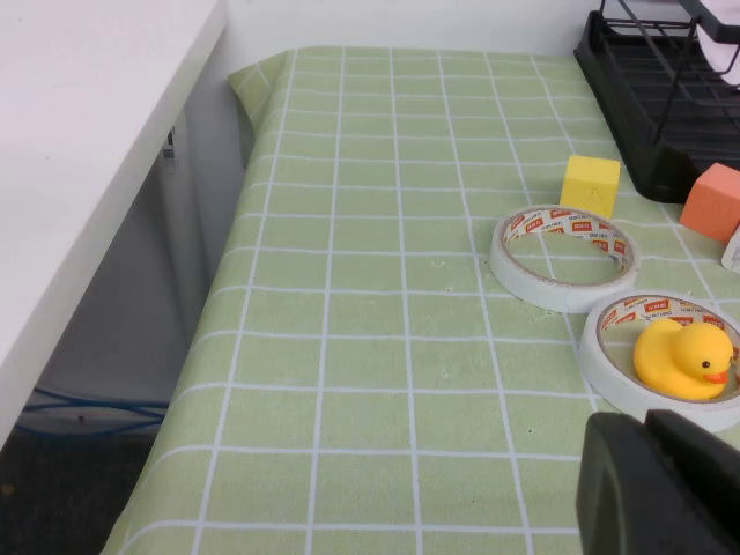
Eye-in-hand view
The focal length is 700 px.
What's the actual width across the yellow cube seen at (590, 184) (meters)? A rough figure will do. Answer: 0.04m
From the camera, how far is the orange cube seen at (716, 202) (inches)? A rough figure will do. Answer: 19in
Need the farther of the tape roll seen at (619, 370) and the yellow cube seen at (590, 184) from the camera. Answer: the yellow cube
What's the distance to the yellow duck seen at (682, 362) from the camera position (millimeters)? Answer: 362mm
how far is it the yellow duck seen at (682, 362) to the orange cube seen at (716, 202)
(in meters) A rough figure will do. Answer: 0.17m
